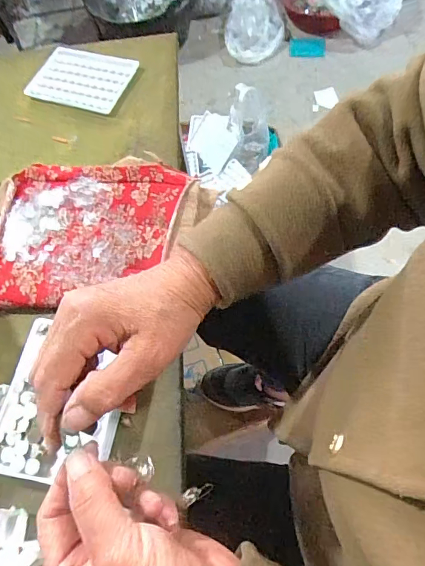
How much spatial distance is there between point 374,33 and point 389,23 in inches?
2.28

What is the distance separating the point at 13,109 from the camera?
1.783 feet

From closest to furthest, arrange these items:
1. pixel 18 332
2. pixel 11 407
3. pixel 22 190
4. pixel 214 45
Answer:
pixel 11 407 → pixel 18 332 → pixel 22 190 → pixel 214 45

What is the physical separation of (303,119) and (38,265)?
1.29 metres

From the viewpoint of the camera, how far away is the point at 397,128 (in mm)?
285

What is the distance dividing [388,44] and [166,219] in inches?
60.99

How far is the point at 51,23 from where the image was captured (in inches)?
66.40

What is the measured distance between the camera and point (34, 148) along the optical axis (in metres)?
0.52

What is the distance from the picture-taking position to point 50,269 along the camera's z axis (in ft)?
1.38

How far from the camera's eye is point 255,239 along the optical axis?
0.27 m

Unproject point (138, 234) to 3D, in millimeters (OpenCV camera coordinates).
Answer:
(-75, -49, 432)

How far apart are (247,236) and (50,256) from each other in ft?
0.80

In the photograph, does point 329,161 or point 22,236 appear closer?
point 329,161

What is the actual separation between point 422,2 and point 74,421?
1.93 metres

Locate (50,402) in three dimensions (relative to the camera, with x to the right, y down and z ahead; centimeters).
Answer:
(-8.9, 6.6, 23.3)

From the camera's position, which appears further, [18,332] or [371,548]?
[18,332]

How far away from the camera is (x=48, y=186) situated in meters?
0.47

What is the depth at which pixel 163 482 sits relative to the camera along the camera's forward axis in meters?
0.35

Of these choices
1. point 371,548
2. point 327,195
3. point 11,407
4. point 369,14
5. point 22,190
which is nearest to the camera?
point 371,548

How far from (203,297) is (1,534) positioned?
24.9 centimetres

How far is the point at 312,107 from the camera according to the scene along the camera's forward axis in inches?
56.20

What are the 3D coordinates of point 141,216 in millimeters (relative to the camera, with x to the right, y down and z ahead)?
(-73, -69, 440)
